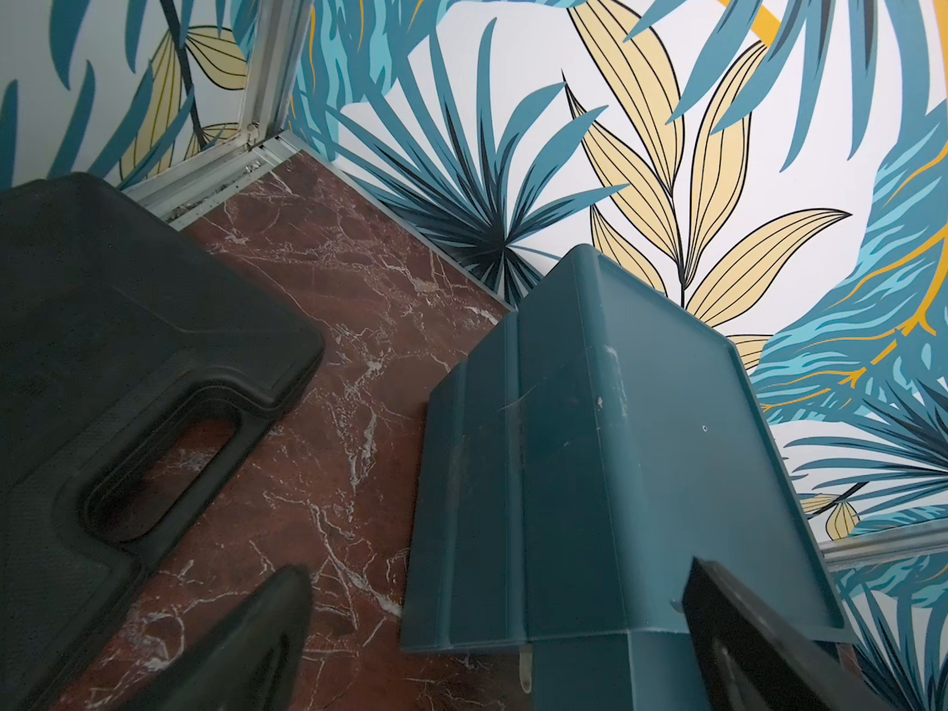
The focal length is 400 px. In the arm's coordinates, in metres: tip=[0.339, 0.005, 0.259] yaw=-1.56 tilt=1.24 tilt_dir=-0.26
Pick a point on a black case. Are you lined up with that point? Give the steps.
Black case: at (102, 336)
Where the gripper would land if lowered vertically: (259, 652)
Offset right in the image ≈ -0.139 m
Offset up in the image ≈ 0.127 m
Image right, in the arm's axes = (cos(yaw), sin(yaw)) = (cos(-1.56), sin(-1.56)) = (0.011, -1.000)
Image up, in the arm's axes = (-sin(yaw), cos(yaw)) = (1.000, 0.011)
Move = offset right × image right + offset up × image up = -0.139 × (0.011, -1.000) + 0.127 × (1.000, 0.011) = (0.125, 0.140) m
New position = tip + move = (0.339, 0.005) + (0.125, 0.140) = (0.464, 0.145) m
Distance to move = √(0.125² + 0.140²) = 0.188 m
Lined up (within 0.02 m)? 0.188 ≥ 0.02, so no
